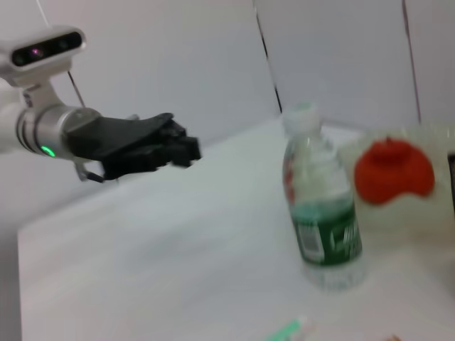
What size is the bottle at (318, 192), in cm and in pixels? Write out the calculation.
True size ≈ 17.3 cm
Edges: (297, 106), (342, 288)
Apparent size = sqrt((342 - 297)^2 + (288 - 106)^2) = 187 px
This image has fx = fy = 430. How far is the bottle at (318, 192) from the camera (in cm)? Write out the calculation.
Depth = focal length * true size / apparent size = 430 * 17.3 / 187 = 39.8 cm
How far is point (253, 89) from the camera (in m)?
0.943
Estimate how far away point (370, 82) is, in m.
0.693
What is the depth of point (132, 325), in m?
0.440
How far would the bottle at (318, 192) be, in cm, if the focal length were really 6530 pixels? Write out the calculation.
Depth = focal length * true size / apparent size = 6530 * 17.3 / 187 = 604.1 cm
